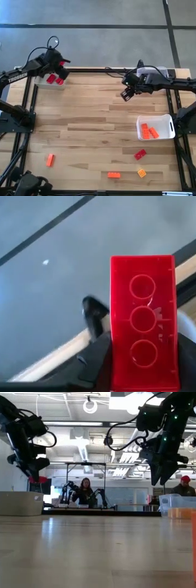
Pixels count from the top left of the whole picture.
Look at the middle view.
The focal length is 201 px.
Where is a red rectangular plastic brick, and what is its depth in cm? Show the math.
Pixel: (145, 344)
Opposite edges: (142, 256), (146, 391)
Span in the image = √((146 - 142)² + (391 - 256)²) = 135 px
Actual span ≈ 6.5 cm
Depth = focal length · actual span / span in the image = 201 · 6.5 / 135 = 9.7 cm
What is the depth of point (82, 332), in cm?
26.8
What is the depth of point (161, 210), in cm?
132.7
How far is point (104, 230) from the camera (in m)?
1.434
